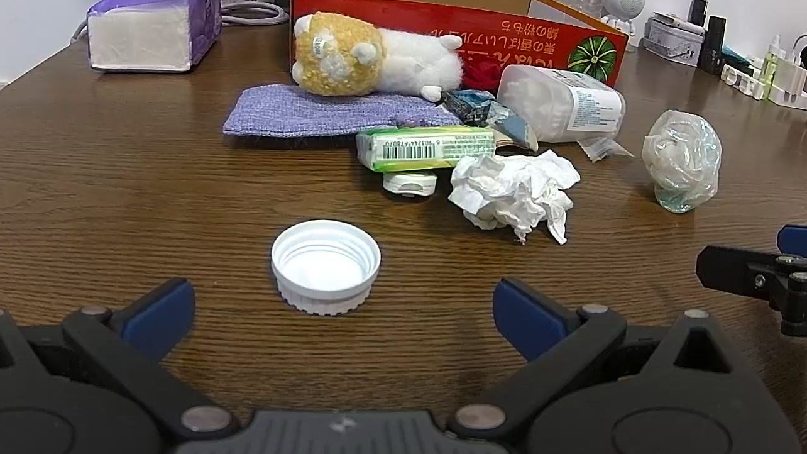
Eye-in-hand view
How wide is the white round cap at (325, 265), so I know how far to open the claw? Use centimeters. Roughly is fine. 4 centimeters
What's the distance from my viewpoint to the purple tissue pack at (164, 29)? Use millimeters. 362 millimeters
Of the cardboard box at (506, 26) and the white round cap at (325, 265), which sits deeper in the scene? the cardboard box
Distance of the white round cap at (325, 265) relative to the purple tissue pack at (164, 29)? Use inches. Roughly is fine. 11 inches
